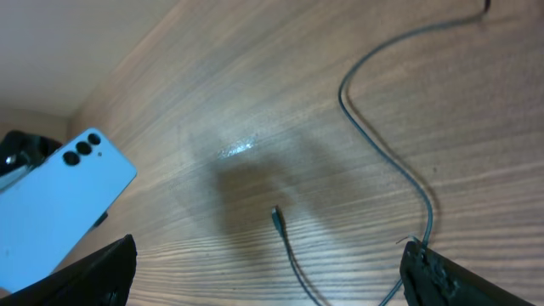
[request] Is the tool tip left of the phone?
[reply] No.
